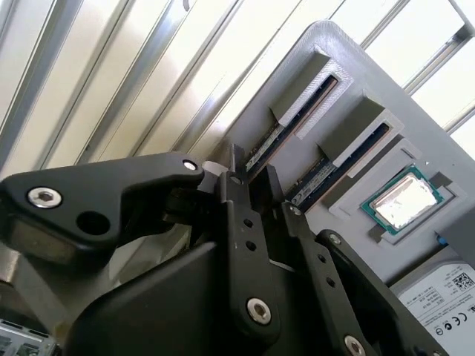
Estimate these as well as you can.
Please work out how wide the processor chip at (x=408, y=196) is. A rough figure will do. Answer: ~4 cm
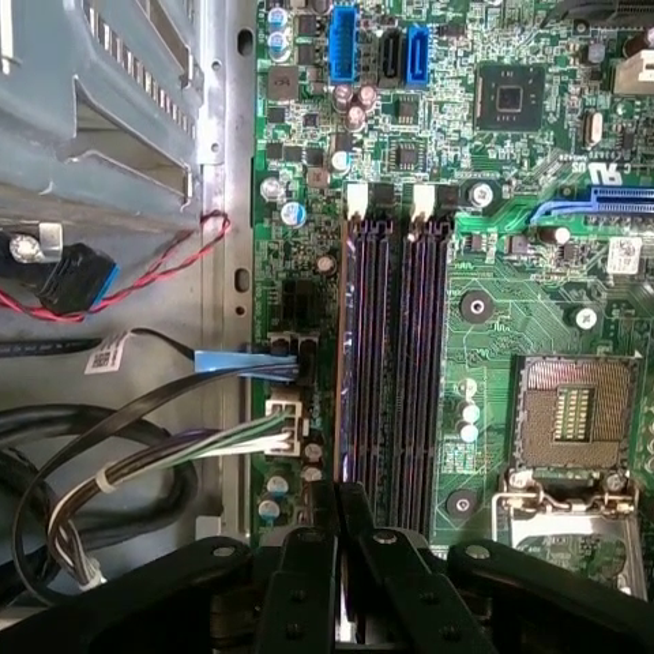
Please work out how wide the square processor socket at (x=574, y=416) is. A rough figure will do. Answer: ~4 cm
